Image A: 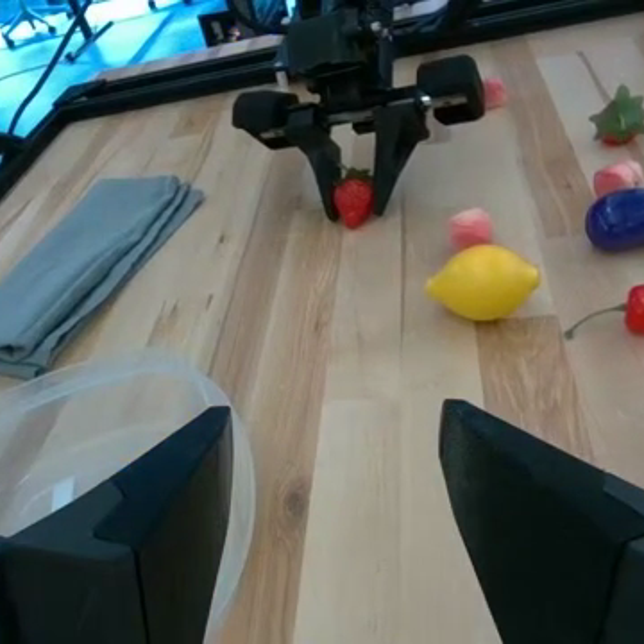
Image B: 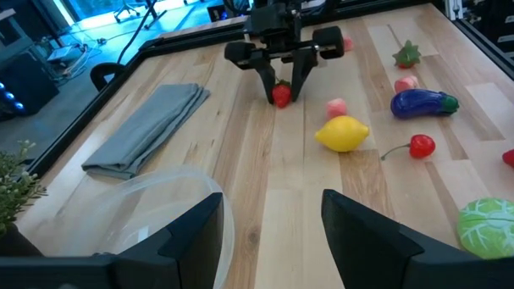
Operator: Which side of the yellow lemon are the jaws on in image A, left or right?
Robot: left
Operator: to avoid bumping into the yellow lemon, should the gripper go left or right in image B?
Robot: left
